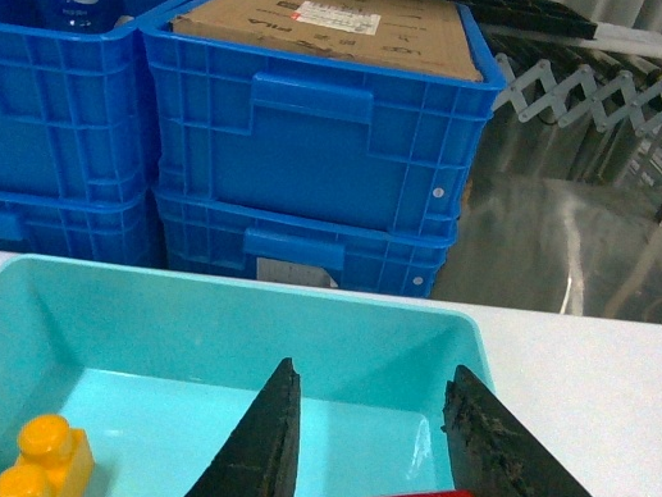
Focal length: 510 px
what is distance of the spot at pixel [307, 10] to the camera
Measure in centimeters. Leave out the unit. 62.4
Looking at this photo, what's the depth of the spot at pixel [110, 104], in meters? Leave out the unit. 0.444
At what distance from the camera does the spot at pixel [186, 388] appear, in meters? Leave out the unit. 0.388
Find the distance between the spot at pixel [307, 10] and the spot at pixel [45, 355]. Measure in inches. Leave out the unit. 18.9
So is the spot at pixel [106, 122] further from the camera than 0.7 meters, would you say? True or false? False.
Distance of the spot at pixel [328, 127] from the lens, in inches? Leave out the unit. 18.3
